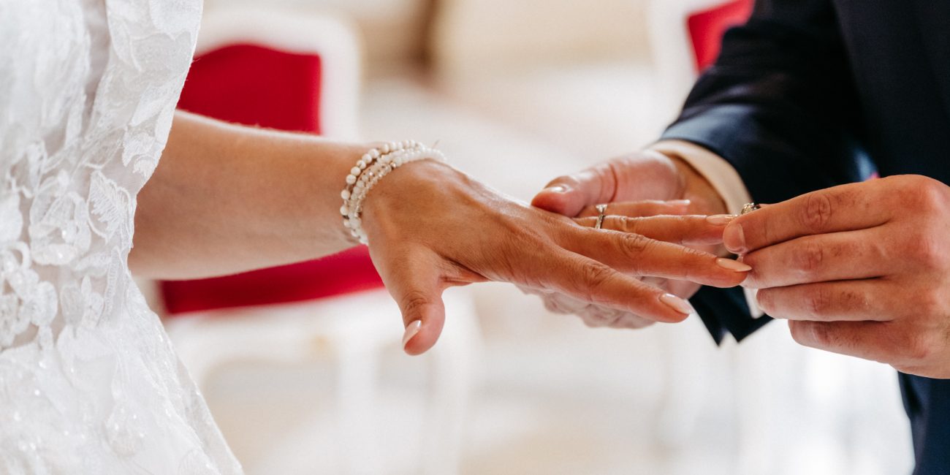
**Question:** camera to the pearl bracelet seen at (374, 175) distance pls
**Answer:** 59.5 centimeters.

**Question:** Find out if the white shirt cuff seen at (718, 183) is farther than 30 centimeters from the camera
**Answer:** Yes.

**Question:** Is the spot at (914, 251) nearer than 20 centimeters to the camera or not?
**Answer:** No.

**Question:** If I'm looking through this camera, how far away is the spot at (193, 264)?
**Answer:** 60.6 centimeters.

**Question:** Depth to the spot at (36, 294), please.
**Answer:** 45.7 centimeters.

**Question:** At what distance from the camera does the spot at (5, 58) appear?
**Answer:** 43.4 centimeters.

